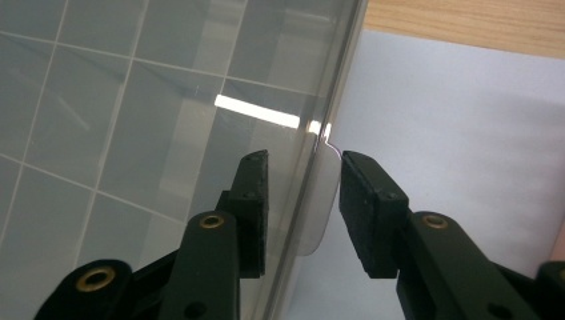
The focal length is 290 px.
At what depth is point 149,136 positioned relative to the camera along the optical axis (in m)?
0.213

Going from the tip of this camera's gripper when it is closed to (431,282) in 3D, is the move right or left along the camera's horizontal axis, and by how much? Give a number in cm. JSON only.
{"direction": "right", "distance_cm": 2.0}

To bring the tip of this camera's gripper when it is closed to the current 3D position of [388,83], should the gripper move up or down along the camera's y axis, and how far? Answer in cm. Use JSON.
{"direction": "up", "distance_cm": 5.7}

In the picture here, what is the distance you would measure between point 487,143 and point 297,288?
144mm

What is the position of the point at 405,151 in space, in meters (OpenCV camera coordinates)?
(0.076, -0.006, 0.177)

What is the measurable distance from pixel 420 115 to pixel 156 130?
0.595ft

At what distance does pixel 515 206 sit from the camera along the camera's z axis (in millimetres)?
161

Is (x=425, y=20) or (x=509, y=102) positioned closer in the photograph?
(x=509, y=102)

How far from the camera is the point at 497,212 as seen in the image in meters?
0.163

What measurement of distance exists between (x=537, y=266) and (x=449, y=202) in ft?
0.176

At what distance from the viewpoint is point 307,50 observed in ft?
0.644

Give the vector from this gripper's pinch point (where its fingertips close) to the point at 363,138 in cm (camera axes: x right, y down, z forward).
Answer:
(4.3, -2.3, 7.2)

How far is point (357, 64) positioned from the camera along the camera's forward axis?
0.188 m

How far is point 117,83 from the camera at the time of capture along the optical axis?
227 millimetres

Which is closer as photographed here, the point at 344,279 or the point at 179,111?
the point at 344,279

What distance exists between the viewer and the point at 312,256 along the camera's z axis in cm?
18.7

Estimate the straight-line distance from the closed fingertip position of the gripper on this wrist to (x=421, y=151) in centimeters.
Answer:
10.0

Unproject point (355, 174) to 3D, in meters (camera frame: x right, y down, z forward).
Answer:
(0.023, 0.004, 0.089)

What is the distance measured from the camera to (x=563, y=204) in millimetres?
155

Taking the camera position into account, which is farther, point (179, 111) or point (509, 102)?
point (179, 111)

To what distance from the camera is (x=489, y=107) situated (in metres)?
0.167

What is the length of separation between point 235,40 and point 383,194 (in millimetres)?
175

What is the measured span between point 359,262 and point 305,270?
0.034 metres

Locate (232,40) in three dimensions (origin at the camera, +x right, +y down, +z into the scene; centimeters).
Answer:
(-3.5, -8.7, 20.9)

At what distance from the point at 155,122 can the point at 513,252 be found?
0.243 meters
